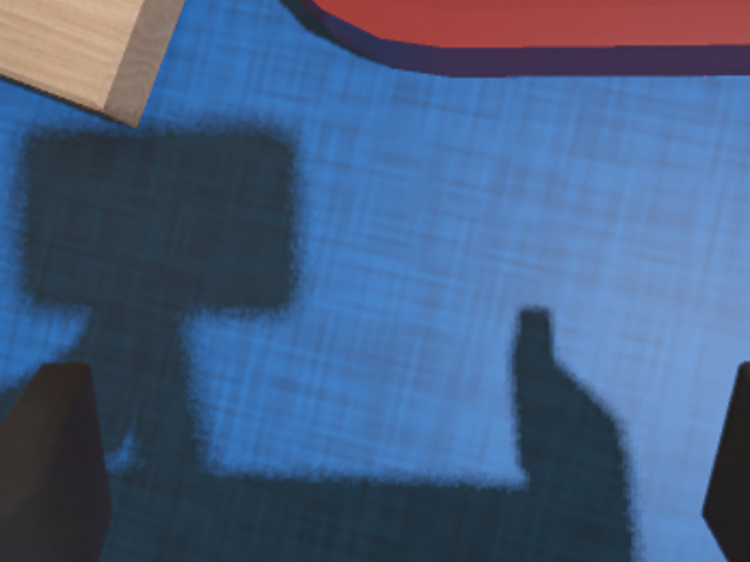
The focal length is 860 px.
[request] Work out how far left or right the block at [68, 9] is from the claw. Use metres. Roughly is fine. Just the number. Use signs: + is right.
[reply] -0.06
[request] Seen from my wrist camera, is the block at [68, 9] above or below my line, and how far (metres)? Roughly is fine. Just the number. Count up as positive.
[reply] 0.03
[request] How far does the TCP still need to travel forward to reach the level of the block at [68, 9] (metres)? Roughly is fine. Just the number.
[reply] 0.10
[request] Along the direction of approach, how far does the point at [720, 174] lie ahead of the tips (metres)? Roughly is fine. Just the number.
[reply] 0.08
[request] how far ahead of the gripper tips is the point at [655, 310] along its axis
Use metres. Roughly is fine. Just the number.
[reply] 0.07
